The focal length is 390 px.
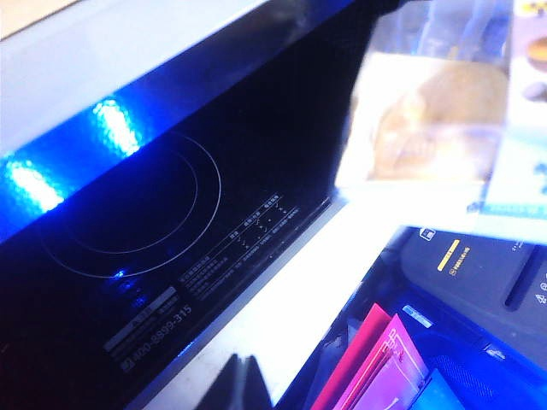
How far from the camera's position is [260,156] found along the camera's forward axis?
380mm

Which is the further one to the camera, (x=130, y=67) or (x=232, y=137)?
(x=232, y=137)

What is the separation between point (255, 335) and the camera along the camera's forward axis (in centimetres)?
31.8

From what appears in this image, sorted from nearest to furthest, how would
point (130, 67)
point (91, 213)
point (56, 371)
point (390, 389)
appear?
point (130, 67) < point (56, 371) < point (91, 213) < point (390, 389)

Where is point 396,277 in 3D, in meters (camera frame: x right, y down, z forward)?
(0.191, 0.118, 0.644)

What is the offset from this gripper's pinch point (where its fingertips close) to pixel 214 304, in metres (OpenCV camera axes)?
(-0.042, 0.039, 0.206)

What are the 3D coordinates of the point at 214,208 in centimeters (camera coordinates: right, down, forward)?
(-6.0, 0.3, 35.0)

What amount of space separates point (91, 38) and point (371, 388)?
1.834 ft

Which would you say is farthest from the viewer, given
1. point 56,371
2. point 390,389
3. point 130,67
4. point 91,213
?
point 390,389

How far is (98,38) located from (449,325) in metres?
0.65

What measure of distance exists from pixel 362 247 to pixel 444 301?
1.015 feet

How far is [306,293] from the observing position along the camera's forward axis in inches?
13.25

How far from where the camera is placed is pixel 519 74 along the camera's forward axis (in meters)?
0.11

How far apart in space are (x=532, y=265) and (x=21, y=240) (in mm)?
688

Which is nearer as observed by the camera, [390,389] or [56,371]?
[56,371]

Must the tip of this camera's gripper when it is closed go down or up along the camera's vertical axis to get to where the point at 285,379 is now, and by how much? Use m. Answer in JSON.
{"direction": "down", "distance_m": 0.100}

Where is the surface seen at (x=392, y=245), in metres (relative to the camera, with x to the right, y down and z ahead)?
(0.187, 0.067, 0.649)

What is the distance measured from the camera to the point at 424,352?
73.2cm

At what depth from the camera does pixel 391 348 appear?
556mm

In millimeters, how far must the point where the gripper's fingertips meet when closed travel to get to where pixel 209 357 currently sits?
230

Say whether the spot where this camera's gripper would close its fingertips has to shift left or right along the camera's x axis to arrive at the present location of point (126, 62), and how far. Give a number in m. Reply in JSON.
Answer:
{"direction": "left", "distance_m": 0.034}

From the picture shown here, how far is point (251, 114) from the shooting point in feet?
1.33

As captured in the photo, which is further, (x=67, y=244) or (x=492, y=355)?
(x=492, y=355)

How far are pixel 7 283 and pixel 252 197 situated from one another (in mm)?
206

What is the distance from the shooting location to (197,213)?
1.141 ft

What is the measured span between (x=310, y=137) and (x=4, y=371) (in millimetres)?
306

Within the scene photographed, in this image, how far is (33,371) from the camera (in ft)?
0.88
